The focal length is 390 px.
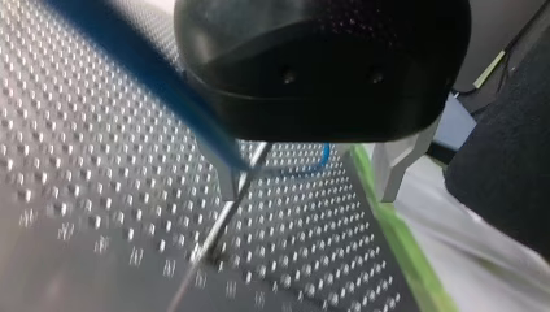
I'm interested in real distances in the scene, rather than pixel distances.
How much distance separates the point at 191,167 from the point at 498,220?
0.66m

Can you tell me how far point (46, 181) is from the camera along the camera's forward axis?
24.1 centimetres

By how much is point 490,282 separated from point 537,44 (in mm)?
578

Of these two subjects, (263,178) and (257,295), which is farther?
(263,178)

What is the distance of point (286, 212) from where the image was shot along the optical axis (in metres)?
0.36

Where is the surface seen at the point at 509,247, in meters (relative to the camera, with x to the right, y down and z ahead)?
(0.389, 0.134, 0.670)

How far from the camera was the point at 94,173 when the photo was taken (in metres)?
0.27

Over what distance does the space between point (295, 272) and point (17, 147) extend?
0.672 ft

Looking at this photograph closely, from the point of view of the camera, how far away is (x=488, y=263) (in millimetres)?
536

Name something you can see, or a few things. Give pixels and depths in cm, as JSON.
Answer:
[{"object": "upright post", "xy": [218, 224], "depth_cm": 25.0}]

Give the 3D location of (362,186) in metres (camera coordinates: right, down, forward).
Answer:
(0.109, 0.024, 0.517)

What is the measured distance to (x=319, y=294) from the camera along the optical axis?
0.28 meters

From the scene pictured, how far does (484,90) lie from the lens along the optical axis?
1.22 m

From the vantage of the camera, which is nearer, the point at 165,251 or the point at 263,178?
the point at 165,251

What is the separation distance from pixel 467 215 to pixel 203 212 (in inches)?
24.17

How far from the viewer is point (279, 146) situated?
48.7cm

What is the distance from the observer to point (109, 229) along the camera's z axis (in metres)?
0.23

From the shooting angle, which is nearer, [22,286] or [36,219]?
[22,286]
